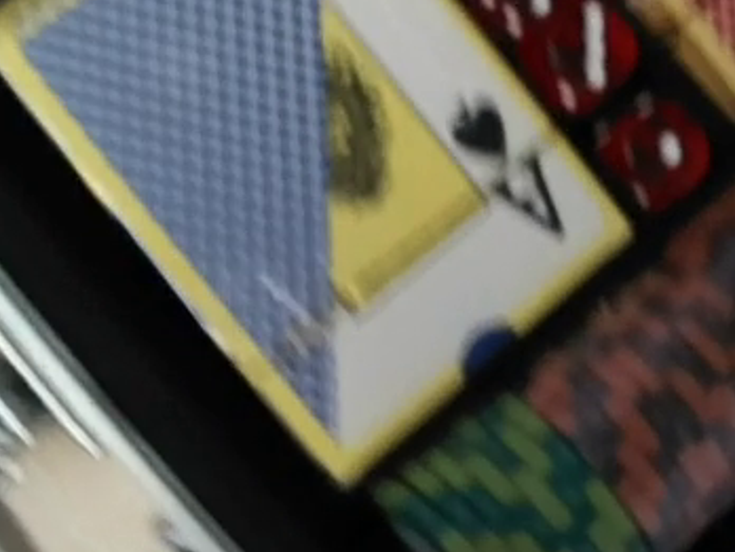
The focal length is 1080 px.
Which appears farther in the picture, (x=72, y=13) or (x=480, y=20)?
(x=480, y=20)

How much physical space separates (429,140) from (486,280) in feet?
0.079

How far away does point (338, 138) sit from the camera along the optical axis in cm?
16.8

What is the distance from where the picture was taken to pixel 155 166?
6.36 inches

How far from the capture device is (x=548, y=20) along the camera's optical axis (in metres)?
0.184

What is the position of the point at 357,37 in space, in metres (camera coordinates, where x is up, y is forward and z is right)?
(0.038, 0.169, -0.001)

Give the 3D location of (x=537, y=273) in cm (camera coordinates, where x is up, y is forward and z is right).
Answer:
(0.0, 17.3, 2.7)

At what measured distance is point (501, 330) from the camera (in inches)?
6.76

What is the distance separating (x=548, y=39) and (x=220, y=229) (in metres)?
0.067

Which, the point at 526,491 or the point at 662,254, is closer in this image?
the point at 526,491

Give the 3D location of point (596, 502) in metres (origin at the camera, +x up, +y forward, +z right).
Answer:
(-0.033, 0.153, 0.033)

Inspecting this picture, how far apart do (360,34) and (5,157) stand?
2.31 inches

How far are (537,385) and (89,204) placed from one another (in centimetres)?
7.4

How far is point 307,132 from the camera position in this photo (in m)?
0.167

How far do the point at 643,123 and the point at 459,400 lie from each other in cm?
5.9

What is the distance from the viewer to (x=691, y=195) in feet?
0.604

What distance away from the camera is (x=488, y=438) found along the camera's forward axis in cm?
16.2

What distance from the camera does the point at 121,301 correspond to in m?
0.157

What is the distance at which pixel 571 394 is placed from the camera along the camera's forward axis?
16.2 centimetres

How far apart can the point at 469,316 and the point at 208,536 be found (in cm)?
5.3
